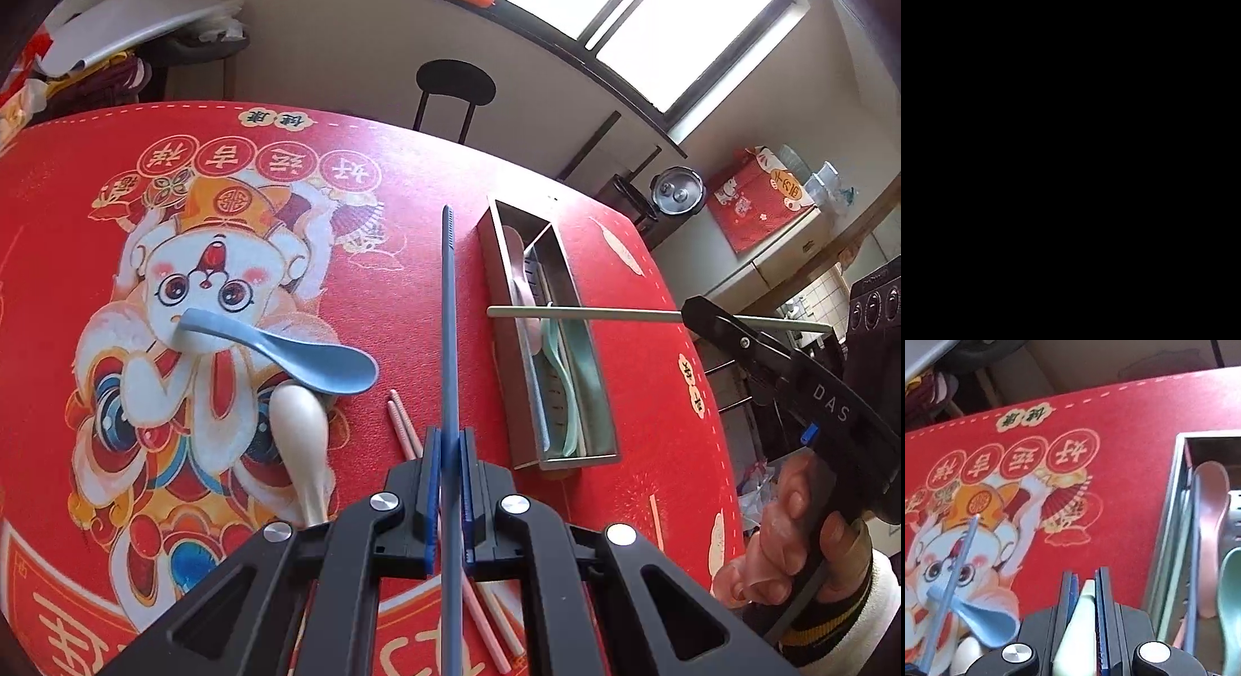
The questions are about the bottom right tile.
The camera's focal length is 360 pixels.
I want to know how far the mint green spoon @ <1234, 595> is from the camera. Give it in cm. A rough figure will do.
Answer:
It's about 25 cm away.
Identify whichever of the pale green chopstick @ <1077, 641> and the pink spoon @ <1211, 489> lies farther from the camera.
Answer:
The pink spoon.
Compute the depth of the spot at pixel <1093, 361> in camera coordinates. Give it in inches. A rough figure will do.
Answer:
Somewhere near 49 in.
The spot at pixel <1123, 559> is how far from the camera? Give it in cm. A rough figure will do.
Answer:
It's roughly 33 cm from the lens.
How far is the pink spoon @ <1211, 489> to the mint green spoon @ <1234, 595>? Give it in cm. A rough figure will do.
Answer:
I'd say 11 cm.
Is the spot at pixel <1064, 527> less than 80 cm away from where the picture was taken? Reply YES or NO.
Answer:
YES
